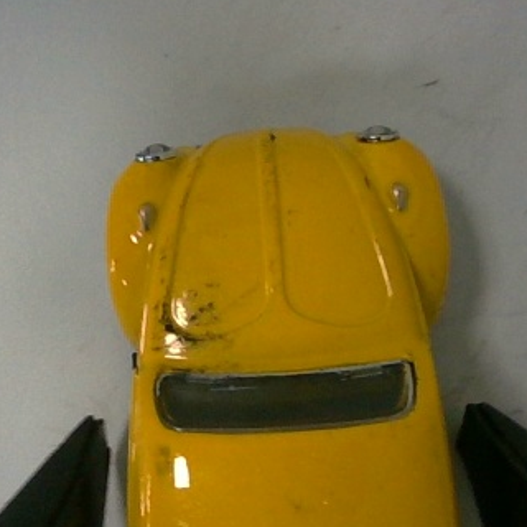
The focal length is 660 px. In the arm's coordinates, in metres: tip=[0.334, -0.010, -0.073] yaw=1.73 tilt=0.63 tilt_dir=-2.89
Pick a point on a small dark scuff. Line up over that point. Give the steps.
Small dark scuff: pixel (195, 312)
Going straight down, the gripper lands at: (254, 426)
Error right in the image ≈ -0.007 m
Error up in the image ≈ 0.016 m
Image right, in the arm's axes = (cos(yaw), sin(yaw)) = (cos(1.73), sin(1.73)) = (-0.159, 0.987)
Image up, in the arm's axes = (-sin(yaw), cos(yaw)) = (-0.987, -0.159)
Move = error right × image right + error up × image up = -0.007 × (-0.159, 0.987) + 0.016 × (-0.987, -0.159) = (-0.015, -0.009) m
Target = tip + move = (0.334, -0.010) + (-0.015, -0.009) = (0.319, -0.019) m
Distance to move = √((-0.015)² + (-0.009)²) = 0.017 m
Lined up already (within 0.02 m)? 0.017 < 0.02, so yes
